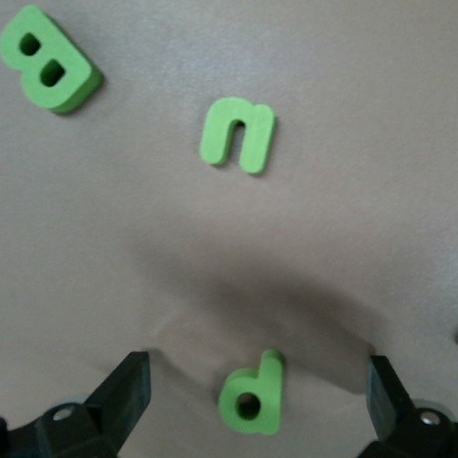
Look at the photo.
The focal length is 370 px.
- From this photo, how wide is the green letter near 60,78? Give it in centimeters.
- 2.3 cm
